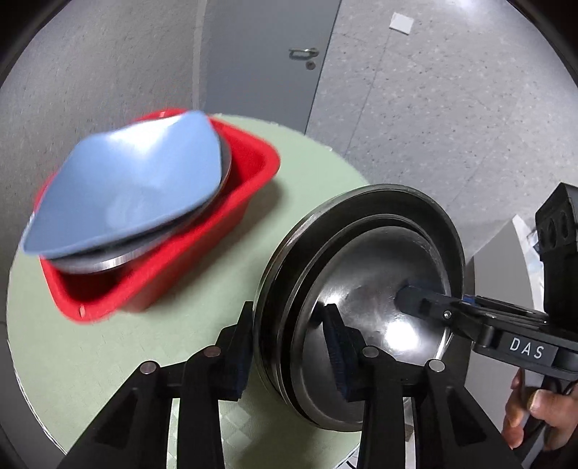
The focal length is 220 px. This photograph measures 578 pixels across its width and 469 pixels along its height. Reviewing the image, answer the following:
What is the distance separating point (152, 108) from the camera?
3.056ft

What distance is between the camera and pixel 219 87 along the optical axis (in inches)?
39.60

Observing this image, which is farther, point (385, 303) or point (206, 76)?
point (206, 76)

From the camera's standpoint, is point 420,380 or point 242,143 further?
point 242,143

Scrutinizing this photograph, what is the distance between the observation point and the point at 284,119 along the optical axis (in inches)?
37.51

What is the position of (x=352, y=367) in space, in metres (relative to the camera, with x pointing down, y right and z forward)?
(0.046, 0.025, 0.074)

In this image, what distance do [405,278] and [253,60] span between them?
1.159 m

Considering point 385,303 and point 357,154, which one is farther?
point 357,154

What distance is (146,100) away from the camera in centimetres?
85.7

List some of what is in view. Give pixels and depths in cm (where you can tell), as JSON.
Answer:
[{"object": "white cabinet", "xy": [505, 274]}, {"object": "blue square bowl", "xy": [130, 188]}, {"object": "red tub", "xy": [253, 173]}, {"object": "handle", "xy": [303, 52]}, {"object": "green round table", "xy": [108, 343], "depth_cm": 17.0}, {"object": "steel plate", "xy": [119, 262]}]

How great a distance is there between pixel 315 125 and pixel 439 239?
0.903 m

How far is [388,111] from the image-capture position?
0.652 meters

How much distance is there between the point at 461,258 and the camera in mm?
152

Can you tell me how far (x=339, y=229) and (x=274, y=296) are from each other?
0.170 feet

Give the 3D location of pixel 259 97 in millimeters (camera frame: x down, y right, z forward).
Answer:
(-756, -142, 929)

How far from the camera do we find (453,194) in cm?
69.0

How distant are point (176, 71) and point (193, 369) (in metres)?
1.489

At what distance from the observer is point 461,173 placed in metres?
0.618
